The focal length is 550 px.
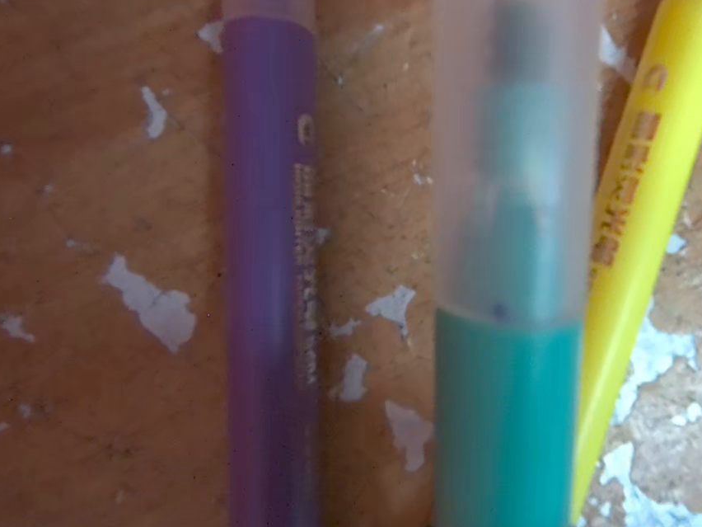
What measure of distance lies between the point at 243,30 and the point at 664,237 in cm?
8.1

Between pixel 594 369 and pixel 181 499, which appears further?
pixel 181 499

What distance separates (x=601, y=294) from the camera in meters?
0.094

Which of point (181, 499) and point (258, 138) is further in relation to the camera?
point (181, 499)

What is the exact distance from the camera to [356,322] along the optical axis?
0.112 meters

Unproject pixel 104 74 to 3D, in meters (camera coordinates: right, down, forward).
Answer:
(-0.043, -0.033, 0.115)

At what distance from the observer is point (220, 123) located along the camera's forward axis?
11.2 cm

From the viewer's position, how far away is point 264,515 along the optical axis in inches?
4.14

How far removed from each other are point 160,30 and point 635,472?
0.404 ft

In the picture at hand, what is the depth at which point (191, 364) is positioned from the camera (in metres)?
0.117

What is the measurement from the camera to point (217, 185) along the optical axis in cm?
11.3

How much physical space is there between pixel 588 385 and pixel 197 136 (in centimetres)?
8.5

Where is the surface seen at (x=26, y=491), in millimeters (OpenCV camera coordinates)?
(-58, 40, 124)

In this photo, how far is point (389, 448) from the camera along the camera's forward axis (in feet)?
0.372

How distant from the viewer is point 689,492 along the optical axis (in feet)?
0.344

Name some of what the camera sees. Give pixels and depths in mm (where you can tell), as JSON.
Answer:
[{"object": "green pen", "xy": [506, 474]}, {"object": "uncapped yellow pen", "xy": [654, 148], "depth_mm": 90}, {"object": "purple pen", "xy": [271, 312], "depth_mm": 102}]

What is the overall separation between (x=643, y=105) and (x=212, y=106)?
0.263ft
